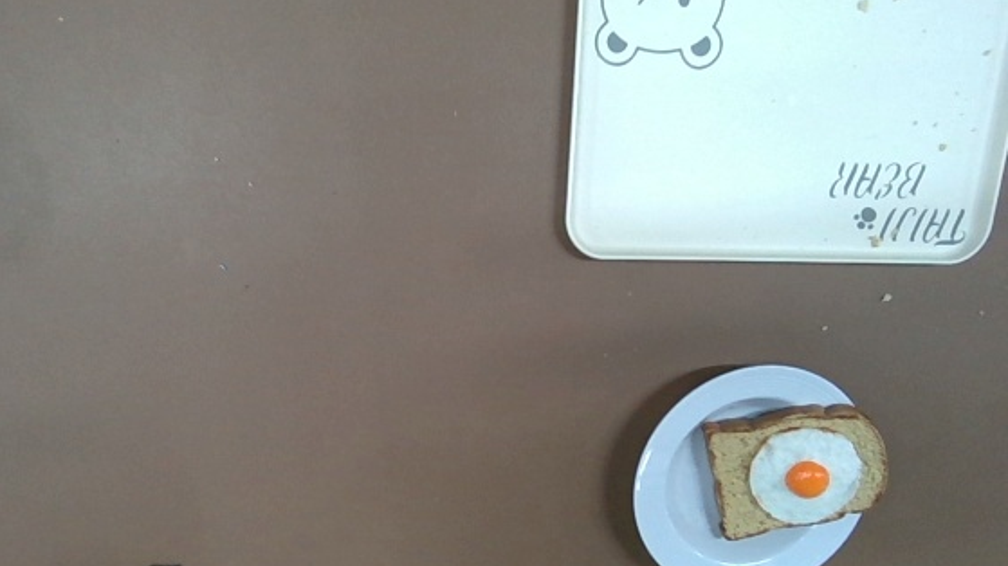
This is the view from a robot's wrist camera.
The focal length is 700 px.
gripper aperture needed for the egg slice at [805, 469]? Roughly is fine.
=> 9 cm or so.
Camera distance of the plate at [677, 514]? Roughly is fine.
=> Maybe 63 cm.
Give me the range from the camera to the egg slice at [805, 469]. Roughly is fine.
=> 59 cm or so.
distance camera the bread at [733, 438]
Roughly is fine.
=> Estimated at 59 cm.
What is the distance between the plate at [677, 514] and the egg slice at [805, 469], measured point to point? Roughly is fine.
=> Roughly 11 cm in a straight line.
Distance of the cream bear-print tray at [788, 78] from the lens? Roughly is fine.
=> The camera is 57 cm from the cream bear-print tray at [788, 78].
